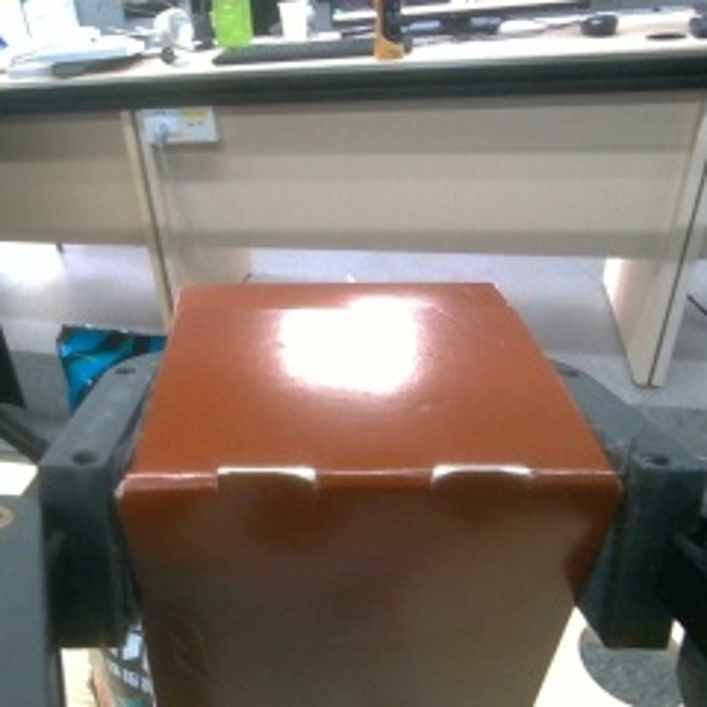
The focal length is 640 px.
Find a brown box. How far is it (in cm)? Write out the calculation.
Position in the image: (369, 490)
Edges: (119, 496), (617, 496)
Apparent size = 617 - 119 = 498 px
True size ≈ 5.5 cm
Distance from the camera = focal length × true size / apparent size = 640 × 5.5 / 498 = 7.1 cm
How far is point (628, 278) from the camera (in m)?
1.646
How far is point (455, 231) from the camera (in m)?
1.438
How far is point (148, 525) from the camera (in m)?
0.072
